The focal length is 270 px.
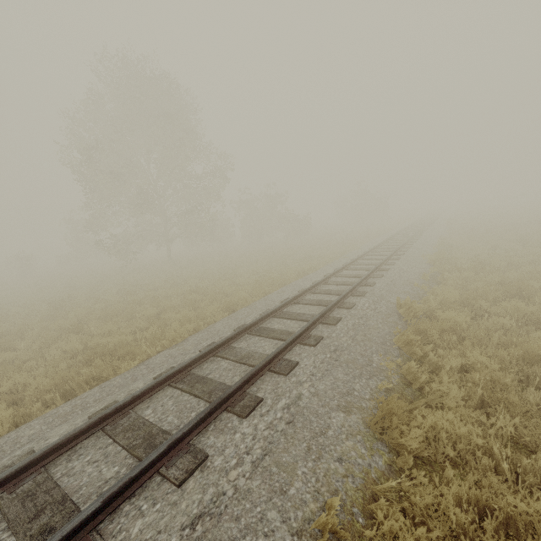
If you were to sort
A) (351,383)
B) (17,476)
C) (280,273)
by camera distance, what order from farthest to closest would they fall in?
(280,273), (351,383), (17,476)

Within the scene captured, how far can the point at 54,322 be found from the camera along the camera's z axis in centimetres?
1172

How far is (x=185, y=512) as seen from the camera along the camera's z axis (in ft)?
9.66

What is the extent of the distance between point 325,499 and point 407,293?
7.59 meters

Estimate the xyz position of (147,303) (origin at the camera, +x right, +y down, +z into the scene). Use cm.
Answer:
(-612, 162, 1347)

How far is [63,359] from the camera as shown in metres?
7.86

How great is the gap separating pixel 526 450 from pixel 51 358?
37.3 feet

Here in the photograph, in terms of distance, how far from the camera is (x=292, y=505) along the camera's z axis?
301cm

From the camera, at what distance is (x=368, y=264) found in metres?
13.5

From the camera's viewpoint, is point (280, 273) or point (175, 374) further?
point (280, 273)

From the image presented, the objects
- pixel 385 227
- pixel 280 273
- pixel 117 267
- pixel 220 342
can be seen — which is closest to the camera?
pixel 220 342

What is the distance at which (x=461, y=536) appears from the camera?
8.70 ft

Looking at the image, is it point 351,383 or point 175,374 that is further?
point 175,374

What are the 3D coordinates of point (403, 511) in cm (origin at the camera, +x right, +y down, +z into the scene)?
(159, 288, 323)

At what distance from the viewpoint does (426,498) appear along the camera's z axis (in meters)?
2.96

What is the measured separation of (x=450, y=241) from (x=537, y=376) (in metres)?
16.0

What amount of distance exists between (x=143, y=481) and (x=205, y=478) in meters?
0.75

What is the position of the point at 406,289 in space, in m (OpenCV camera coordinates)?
(4.85, 0.68, 9.68)

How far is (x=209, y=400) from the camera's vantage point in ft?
15.2

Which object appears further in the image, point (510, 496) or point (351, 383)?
point (351, 383)

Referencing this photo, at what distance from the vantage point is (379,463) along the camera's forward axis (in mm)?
3631
